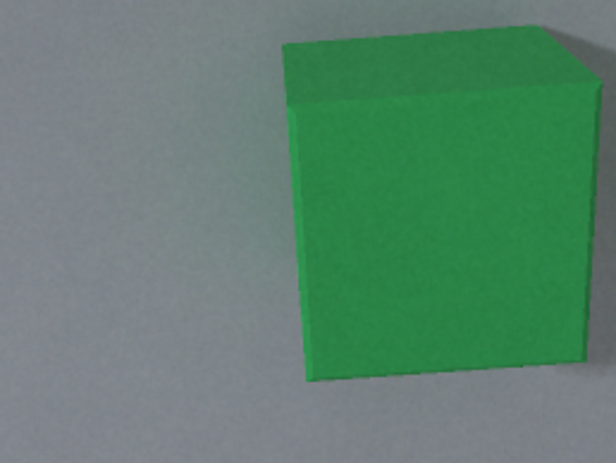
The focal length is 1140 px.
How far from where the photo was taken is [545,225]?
157 mm

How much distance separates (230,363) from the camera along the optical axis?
0.685 feet

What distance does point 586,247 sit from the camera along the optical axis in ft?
0.52

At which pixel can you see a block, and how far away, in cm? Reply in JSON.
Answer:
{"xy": [442, 201], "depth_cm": 15.6}

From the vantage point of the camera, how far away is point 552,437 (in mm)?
217

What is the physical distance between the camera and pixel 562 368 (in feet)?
0.69
